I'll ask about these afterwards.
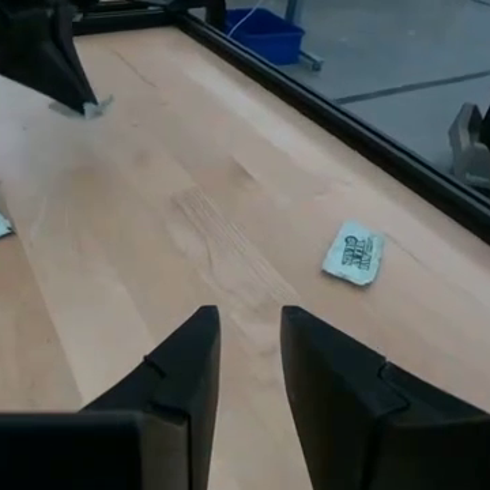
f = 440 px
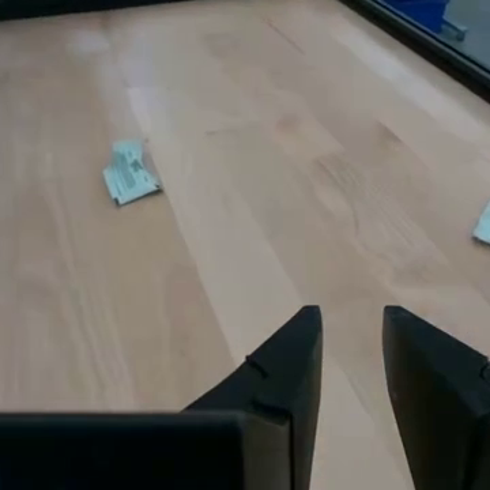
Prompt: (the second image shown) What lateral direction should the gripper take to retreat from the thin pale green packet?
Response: Right.

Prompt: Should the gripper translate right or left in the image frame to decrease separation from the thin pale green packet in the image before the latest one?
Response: Right.

